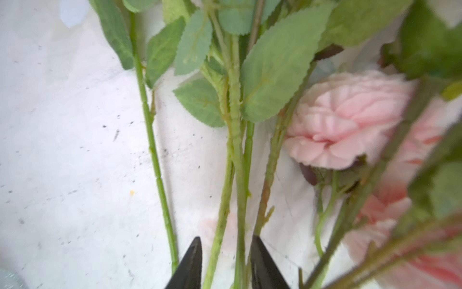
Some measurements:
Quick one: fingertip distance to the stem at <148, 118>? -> 4.1 in
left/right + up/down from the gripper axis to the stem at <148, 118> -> 2.5 in left, then 2.0 in up
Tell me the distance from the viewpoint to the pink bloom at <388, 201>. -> 3.2 in
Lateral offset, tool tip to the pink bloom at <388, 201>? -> 3.2 in right
